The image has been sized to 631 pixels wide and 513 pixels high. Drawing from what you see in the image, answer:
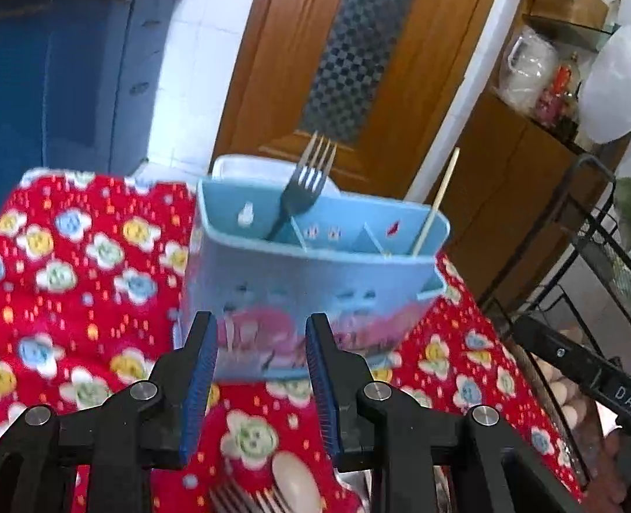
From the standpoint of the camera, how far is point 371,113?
4.408ft

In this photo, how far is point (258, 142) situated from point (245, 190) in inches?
49.75

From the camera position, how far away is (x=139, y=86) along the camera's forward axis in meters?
1.03

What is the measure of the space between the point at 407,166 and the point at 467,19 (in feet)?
2.26

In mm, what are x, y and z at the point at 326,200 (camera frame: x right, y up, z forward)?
(8, 38, 242)

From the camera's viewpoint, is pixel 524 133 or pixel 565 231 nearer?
pixel 565 231

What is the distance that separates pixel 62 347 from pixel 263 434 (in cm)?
16.1

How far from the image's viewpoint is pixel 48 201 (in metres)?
0.31

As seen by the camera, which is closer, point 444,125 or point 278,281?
point 278,281

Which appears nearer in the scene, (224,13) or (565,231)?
(565,231)

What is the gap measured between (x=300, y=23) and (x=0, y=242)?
1218 millimetres

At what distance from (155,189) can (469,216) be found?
103.6 centimetres

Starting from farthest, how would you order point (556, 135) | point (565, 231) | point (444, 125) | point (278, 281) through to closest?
point (444, 125) > point (556, 135) > point (565, 231) > point (278, 281)

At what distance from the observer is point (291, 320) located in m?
0.21

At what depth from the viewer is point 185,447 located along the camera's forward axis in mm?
68

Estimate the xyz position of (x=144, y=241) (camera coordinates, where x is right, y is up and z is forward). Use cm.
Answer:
(-16.8, 1.3, 32.8)

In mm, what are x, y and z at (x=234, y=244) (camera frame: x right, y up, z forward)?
(-38, 6, 169)

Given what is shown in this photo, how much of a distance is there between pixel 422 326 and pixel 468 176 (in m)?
0.96

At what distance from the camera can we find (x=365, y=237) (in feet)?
0.89

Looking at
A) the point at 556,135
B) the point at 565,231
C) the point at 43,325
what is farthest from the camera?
the point at 556,135

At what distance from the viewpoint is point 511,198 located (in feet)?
3.12

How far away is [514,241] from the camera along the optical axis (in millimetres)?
921

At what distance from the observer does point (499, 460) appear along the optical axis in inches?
2.30
